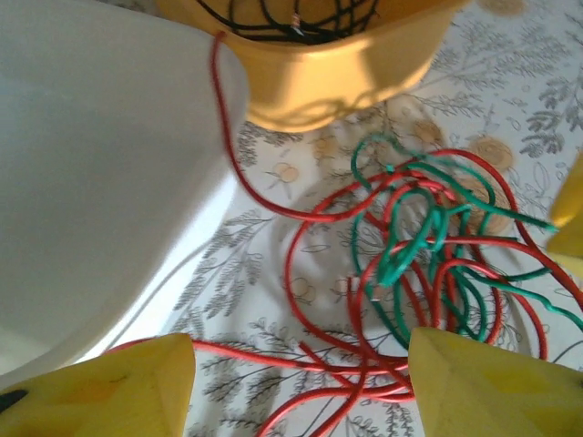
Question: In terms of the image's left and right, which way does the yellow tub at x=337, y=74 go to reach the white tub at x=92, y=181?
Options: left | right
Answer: left

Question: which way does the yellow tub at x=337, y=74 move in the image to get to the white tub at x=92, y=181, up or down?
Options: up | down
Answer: down

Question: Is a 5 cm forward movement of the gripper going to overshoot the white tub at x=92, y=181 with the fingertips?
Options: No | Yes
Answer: No

